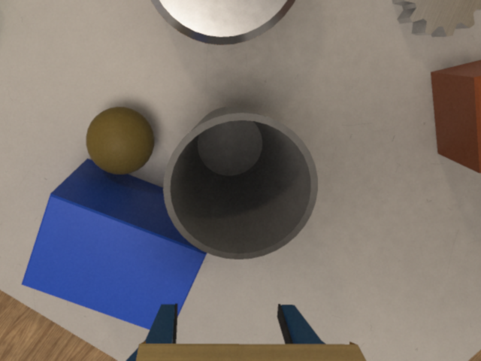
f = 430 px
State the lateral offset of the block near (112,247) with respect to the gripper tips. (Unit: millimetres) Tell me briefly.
It comes to 54 mm to the left.
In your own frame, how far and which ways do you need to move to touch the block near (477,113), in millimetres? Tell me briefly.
Go 133 mm to the right, 61 mm up and 78 mm forward.
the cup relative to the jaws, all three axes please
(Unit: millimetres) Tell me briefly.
Shift 15 mm to the right, 13 mm up and 107 mm forward.
